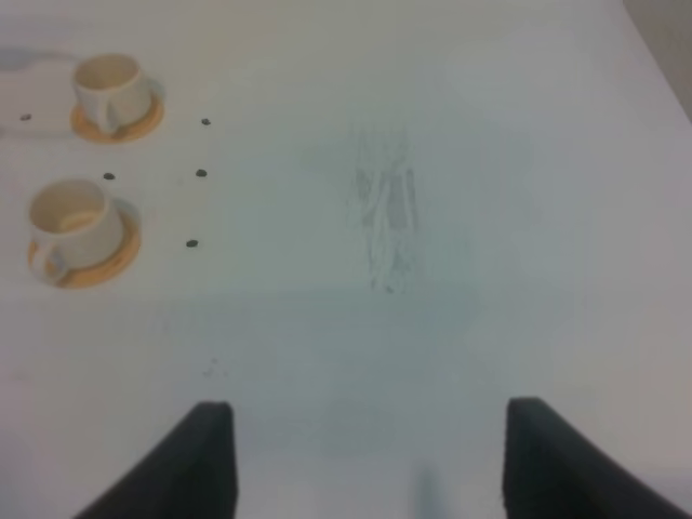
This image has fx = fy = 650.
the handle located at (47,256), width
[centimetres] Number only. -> 2.0
